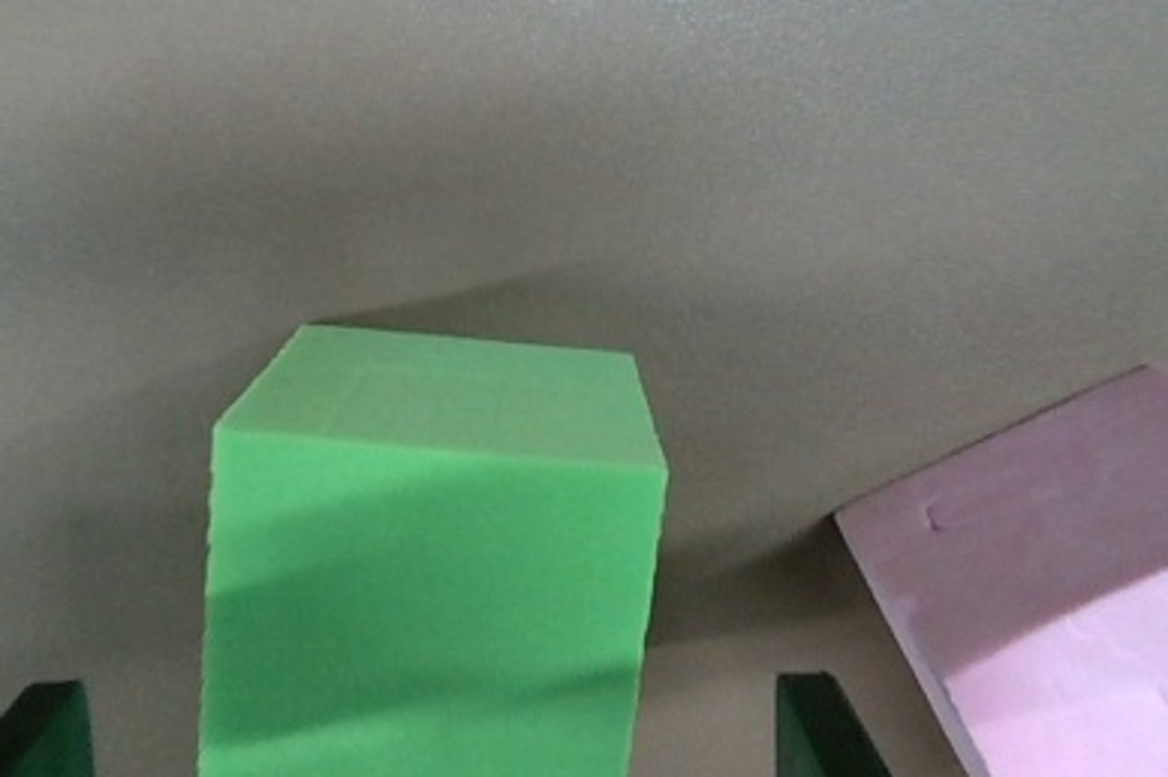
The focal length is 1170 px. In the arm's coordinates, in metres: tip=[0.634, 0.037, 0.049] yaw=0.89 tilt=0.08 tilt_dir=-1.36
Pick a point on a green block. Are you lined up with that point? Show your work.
Green block: at (434, 507)
Going straight down, the gripper lands at: (435, 694)
Error right in the image ~ 0.001 m
Error up in the image ~ 0.030 m
Image right, in the arm's axes = (cos(yaw), sin(yaw)) = (cos(0.89), sin(0.89)) = (0.629, 0.777)
Image up, in the arm's axes = (-sin(yaw), cos(yaw)) = (-0.777, 0.629)
Move = error right * image right + error up * image up = 0.001 * (0.629, 0.777) + 0.030 * (-0.777, 0.629) = (-0.023, 0.020) m
Goal = tip + move = (0.634, 0.037) + (-0.023, 0.020) = (0.611, 0.057) m
Distance to move = sqrt((-0.023)**2 + 0.020**2) = 0.030 m
Lined up (within 0.02 m)? 0.030 >= 0.02, so no
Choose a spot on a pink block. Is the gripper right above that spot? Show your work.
Pink block: at (1163, 612)
Going straight down, the gripper lands at: (435, 694)
Error right in the image ~ 0.098 m
Error up in the image ~ 0.015 m
Image right, in the arm's axes = (cos(yaw), sin(yaw)) = (cos(0.89), sin(0.89)) = (0.629, 0.777)
Image up, in the arm's axes = (-sin(yaw), cos(yaw)) = (-0.777, 0.629)
Move = error right * image right + error up * image up = 0.098 * (0.629, 0.777) + 0.015 * (-0.777, 0.629) = (0.050, 0.086) m
Goal = tip + move = (0.634, 0.037) + (0.050, 0.086) = (0.684, 0.123) m
Distance to move = sqrt(0.050**2 + 0.086**2) = 0.099 m
Lined up (within 0.02 m)? 0.099 >= 0.02, so no
